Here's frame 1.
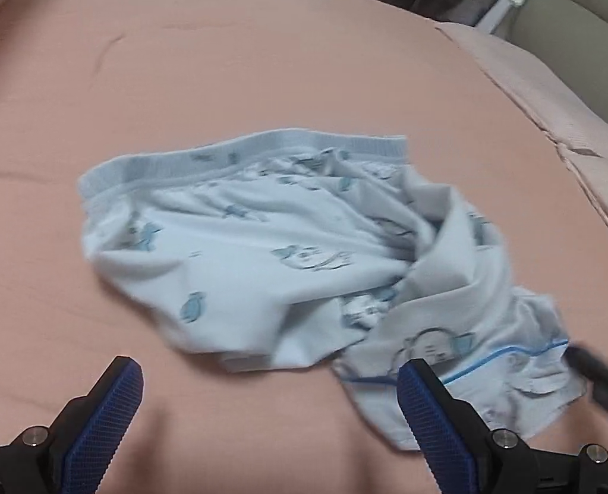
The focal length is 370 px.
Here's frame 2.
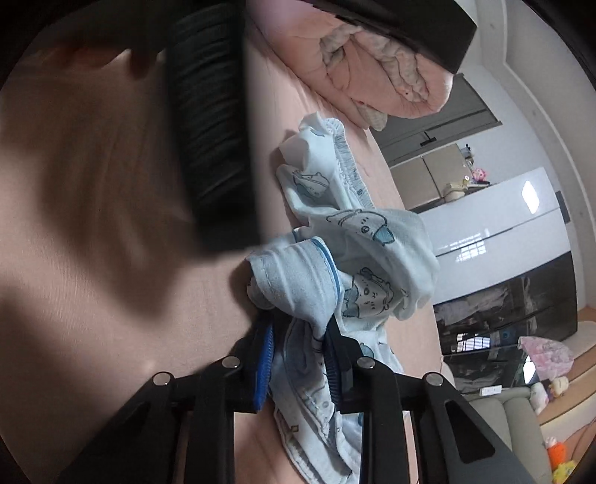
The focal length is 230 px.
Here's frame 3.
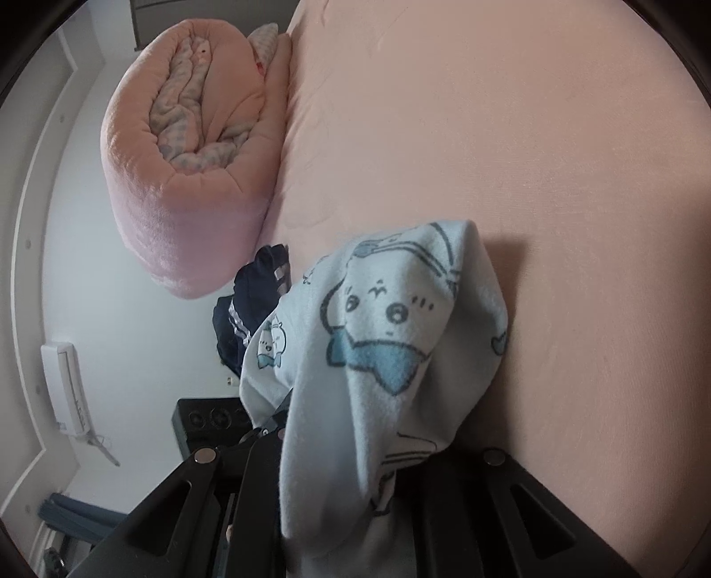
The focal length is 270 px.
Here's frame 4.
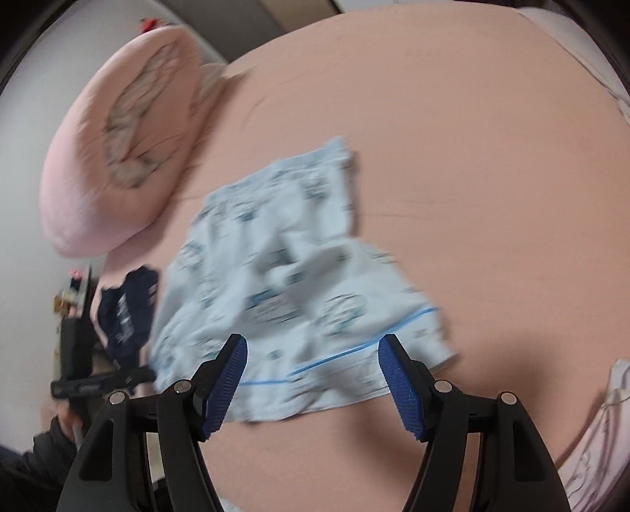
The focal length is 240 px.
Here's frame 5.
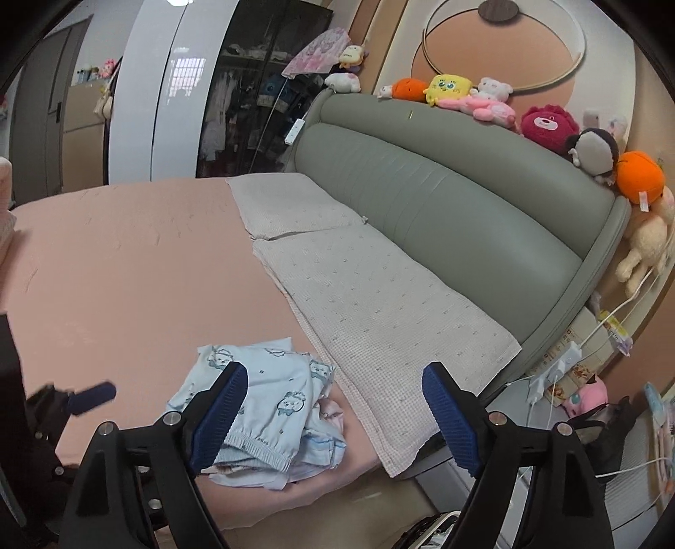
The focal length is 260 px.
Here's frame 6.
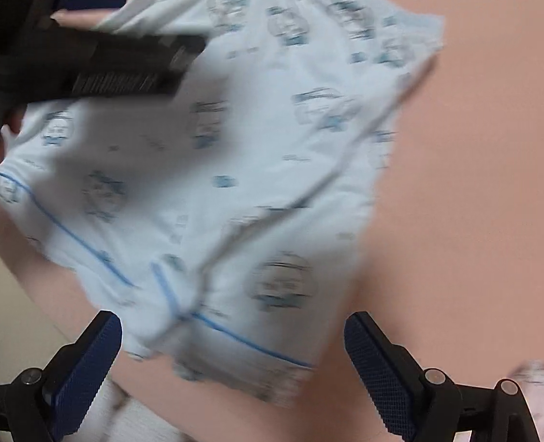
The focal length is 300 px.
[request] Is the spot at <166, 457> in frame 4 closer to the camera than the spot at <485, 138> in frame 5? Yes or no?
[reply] yes
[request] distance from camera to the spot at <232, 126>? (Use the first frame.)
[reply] approx. 0.307 m
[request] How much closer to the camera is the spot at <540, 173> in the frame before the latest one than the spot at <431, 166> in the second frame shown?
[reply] 1.299 m
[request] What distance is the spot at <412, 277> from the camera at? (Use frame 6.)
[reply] approx. 0.212 m
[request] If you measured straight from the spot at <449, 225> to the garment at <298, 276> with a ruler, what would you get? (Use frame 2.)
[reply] approx. 2.024 m
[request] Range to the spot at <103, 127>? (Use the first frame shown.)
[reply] approx. 0.264 m
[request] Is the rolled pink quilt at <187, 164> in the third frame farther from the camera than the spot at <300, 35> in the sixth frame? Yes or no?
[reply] yes
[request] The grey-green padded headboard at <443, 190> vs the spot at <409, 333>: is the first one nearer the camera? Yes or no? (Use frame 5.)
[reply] no
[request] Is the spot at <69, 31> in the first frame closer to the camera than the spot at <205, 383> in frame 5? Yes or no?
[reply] no
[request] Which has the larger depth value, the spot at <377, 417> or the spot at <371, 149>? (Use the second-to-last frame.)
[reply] the spot at <371, 149>
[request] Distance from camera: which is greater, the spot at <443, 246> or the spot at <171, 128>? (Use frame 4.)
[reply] the spot at <171, 128>
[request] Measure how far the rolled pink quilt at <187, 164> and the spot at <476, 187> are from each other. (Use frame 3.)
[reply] approx. 0.419 m
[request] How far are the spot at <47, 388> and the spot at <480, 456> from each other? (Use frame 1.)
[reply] approx. 0.185 m
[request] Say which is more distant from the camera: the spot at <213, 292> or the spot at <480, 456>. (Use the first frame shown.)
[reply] the spot at <213, 292>
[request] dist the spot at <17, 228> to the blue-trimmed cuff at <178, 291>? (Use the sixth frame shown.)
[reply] approx. 0.197 m
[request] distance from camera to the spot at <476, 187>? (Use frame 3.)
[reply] approx. 0.064 m
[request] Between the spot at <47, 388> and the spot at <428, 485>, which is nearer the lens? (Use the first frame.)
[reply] the spot at <47, 388>
